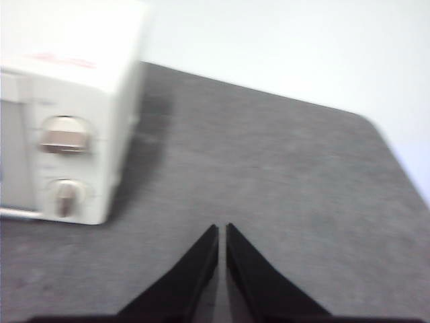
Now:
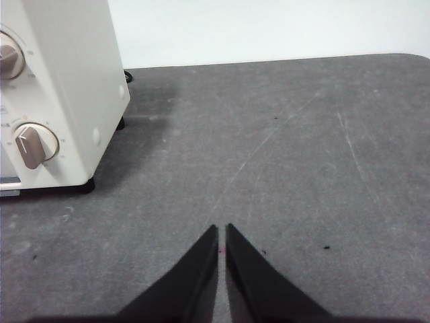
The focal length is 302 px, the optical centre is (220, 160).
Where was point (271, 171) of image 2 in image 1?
[245, 228]
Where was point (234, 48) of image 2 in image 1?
[228, 69]
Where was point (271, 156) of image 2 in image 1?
[246, 211]
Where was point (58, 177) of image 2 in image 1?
[76, 216]
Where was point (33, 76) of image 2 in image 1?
[92, 154]
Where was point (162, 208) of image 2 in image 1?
[156, 251]
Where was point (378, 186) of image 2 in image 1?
[318, 260]
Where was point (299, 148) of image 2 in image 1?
[269, 207]
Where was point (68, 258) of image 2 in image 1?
[79, 290]
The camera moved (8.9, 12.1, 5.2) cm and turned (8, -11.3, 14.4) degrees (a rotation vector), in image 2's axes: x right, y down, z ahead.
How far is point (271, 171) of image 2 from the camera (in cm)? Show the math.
In image 1: (245, 228)
Lens distortion: small
With the camera's turn undone = (245, 228) rotated by (-8, 11.3, -14.4) degrees = (332, 261)
Shift in y = 261 - 171 = 90 px
Pixels from centre = 261 - 160 = 101 px
Depth = (focal length * move down - pixels from centre * move ahead) / shift = (302 * 12.1 - 101 * 5.2) / 90 = (3654.2 - 525.2) / 90 = 3129 / 90 = 34.8 cm
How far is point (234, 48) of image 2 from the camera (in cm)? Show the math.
In image 1: (228, 69)
Lens distortion: small
With the camera's turn undone = (228, 69) rotated by (-8, 11.3, -14.4) degrees = (269, 105)
Shift in y = 105 - 48 = 57 px
Pixels from centre = 105 - 160 = -55 px
Depth = (focal length * move down - pixels from centre * move ahead) / shift = (302 * 12.1 - (-55) * 5.2) / 57 = (3654.2 - (-286)) / 57 = 3940.2 / 57 = 69.1 cm
